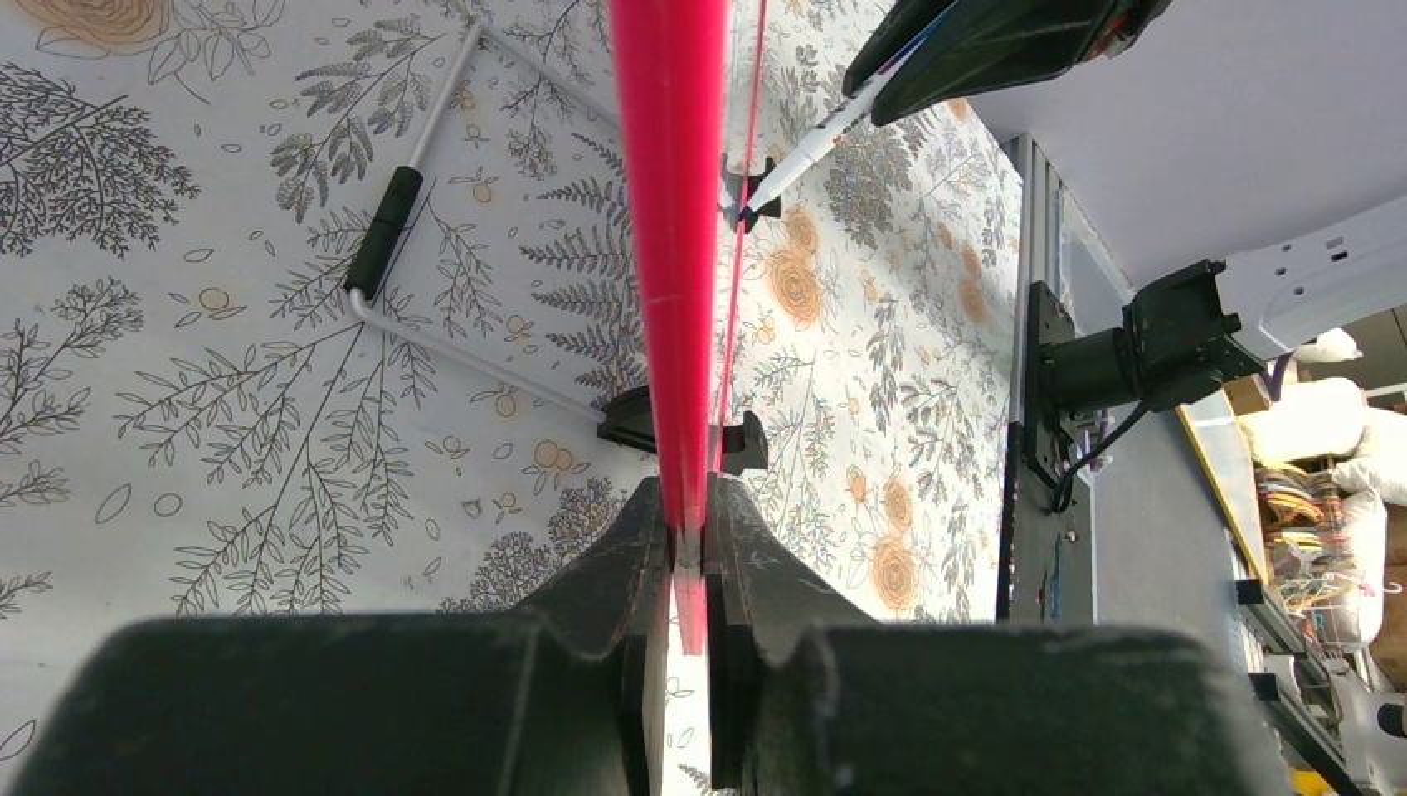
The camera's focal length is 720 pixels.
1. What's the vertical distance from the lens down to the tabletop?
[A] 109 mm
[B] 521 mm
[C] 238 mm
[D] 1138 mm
[C] 238 mm
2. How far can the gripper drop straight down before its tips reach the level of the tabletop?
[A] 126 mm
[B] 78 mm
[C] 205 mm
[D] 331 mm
[A] 126 mm
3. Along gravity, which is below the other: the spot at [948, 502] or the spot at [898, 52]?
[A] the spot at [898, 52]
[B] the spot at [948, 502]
[B] the spot at [948, 502]
